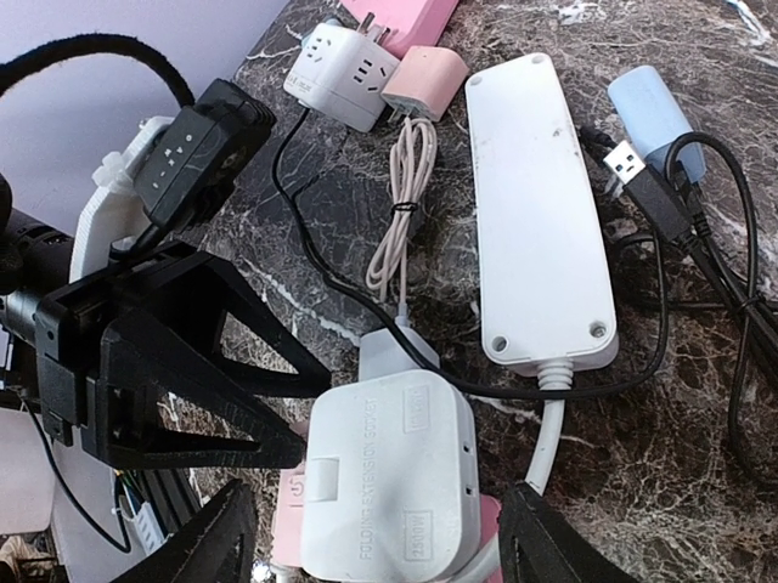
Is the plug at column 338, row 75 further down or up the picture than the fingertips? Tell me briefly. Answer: In the picture, the plug at column 338, row 75 appears further up.
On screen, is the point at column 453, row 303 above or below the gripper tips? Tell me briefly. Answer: In the shot, the point at column 453, row 303 is above the gripper tips.
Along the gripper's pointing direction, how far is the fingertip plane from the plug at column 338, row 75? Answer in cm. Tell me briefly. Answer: About 21.1 cm along the axis.
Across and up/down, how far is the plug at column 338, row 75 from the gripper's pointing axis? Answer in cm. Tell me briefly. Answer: The gripper should go 2.6 cm left and 10.8 cm up.
